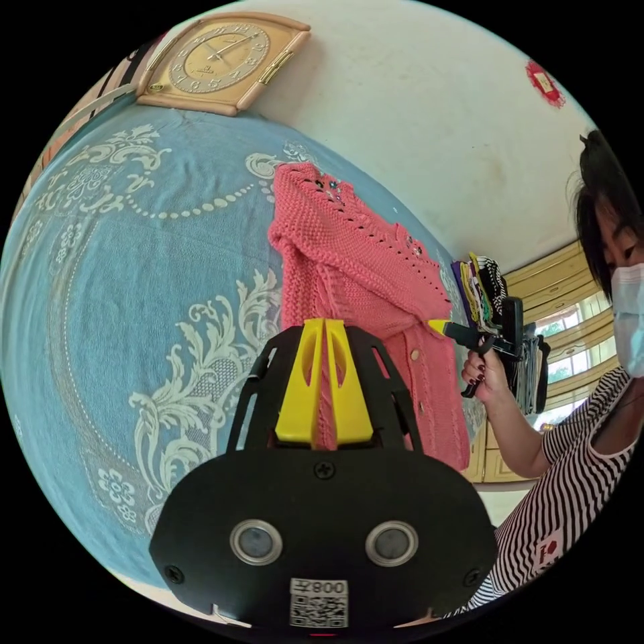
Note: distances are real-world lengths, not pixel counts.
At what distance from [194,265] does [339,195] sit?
0.345 meters

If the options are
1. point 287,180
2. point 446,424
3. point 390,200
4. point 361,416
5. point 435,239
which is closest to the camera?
point 361,416

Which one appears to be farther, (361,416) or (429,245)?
(429,245)

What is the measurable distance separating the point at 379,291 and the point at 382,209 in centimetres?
38.6

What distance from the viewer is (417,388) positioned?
1.057 feet

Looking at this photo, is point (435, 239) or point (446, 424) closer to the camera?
point (446, 424)

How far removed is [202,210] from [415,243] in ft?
1.916

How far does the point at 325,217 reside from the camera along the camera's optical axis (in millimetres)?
286

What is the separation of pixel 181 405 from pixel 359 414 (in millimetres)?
159

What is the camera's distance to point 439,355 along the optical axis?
0.418 metres

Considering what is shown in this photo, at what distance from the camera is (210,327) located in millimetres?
169

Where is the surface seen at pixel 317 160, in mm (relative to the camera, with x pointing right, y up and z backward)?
(-19, 446, -388)

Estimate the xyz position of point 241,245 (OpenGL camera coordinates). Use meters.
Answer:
(-0.105, 0.103, -0.212)

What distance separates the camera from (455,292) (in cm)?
78.9

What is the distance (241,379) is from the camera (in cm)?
17.2

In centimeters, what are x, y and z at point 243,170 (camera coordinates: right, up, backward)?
(-14.3, 27.7, -24.4)

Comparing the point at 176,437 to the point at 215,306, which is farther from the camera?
the point at 215,306

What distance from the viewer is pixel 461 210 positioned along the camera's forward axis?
0.698m

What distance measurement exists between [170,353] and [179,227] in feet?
0.492

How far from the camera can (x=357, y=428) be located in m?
0.064

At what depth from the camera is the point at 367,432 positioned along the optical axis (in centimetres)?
6.2

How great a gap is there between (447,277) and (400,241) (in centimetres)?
47.2

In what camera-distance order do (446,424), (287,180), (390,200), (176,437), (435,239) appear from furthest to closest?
(435,239) > (390,200) > (446,424) > (287,180) > (176,437)
